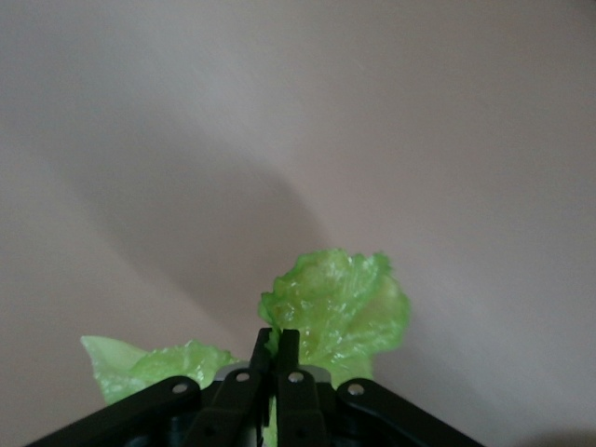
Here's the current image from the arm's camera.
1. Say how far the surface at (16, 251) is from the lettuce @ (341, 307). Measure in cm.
approx 29.6 cm
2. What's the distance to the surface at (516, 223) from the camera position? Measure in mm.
Its depth is about 301 mm.
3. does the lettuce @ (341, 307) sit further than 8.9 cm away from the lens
yes
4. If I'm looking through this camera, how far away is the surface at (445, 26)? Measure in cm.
The camera is 29.0 cm from the surface at (445, 26).
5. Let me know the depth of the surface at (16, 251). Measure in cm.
I'd estimate 30.8 cm.
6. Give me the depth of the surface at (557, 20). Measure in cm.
28.8 cm.
